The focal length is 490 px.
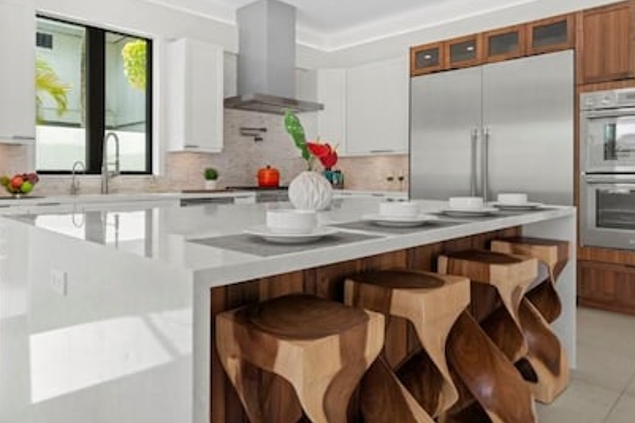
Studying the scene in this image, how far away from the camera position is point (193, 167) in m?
5.09

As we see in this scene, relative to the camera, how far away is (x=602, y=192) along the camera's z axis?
12.8 ft

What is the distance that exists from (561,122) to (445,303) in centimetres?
318

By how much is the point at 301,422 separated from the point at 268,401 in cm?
18

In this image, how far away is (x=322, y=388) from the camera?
1.12 m

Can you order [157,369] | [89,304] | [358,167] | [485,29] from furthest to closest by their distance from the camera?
[358,167]
[485,29]
[89,304]
[157,369]

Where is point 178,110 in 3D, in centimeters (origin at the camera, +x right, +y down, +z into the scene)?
(-136, -99, 469)

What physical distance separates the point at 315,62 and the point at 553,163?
3298 millimetres

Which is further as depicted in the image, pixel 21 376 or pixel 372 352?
pixel 21 376

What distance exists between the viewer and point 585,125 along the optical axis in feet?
13.0

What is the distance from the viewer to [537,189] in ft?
13.9

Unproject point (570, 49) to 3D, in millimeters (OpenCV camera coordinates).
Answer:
(2057, -1322, 4016)

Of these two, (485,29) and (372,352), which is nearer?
(372,352)

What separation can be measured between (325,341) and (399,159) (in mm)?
5155

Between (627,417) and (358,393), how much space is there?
1.32 metres

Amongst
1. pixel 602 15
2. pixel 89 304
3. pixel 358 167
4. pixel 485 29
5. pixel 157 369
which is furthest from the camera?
pixel 358 167

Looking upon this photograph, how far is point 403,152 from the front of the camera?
5607 millimetres

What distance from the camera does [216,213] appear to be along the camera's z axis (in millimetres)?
2191

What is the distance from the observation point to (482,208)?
226 cm

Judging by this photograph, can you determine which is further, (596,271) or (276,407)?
(596,271)

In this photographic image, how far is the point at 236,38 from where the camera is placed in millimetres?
5341

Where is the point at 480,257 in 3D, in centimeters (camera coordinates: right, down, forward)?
(68, 19, 212)

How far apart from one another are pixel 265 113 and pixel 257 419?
15.8 ft
